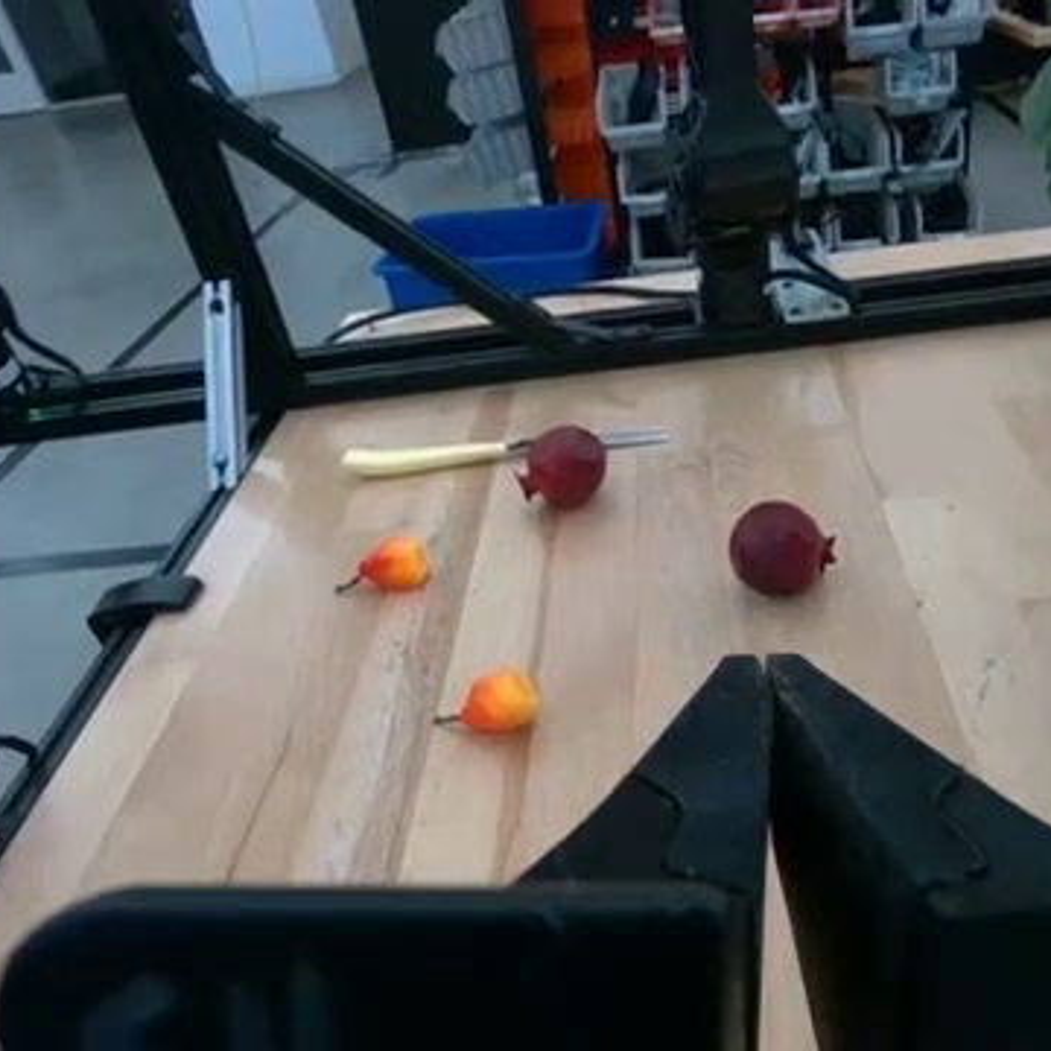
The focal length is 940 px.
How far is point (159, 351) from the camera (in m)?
2.936
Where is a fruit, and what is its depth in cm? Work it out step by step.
Location: (780, 544)
Endpoints: (740, 517), (814, 584)
Size in the image = √((814 − 740)² + (584 − 517)²) = 100 px
Actual size ≈ 4.9 cm
Distance from the camera = focal length × actual size ÷ size in the image = 940 × 4.9 ÷ 100 = 46.1 cm
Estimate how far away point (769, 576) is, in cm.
46.7
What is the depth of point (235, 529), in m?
0.596
